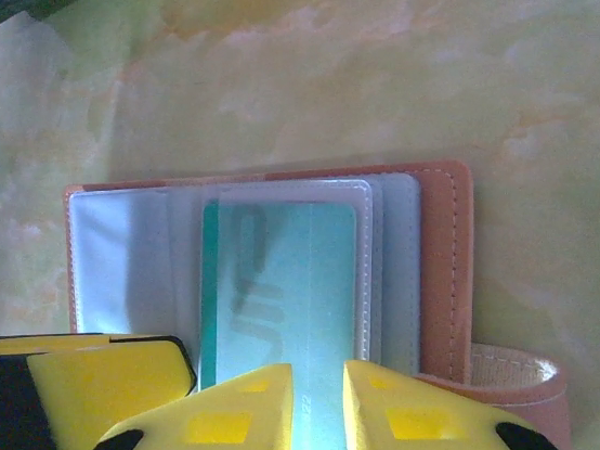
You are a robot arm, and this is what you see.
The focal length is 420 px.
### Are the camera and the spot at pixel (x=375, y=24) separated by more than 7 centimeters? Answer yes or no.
Yes.

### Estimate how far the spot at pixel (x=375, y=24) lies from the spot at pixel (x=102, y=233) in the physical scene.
The spot at pixel (x=375, y=24) lies at a distance from the spot at pixel (x=102, y=233) of about 12.0 centimeters.

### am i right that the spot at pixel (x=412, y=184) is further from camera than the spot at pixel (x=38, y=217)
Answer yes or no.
No.

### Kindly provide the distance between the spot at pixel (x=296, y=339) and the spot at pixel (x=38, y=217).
A straight line from the spot at pixel (x=296, y=339) to the spot at pixel (x=38, y=217) would be 16.6 centimeters long.

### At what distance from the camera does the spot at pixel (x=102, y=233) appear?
Looking through the camera, the spot at pixel (x=102, y=233) is about 15.9 centimeters away.

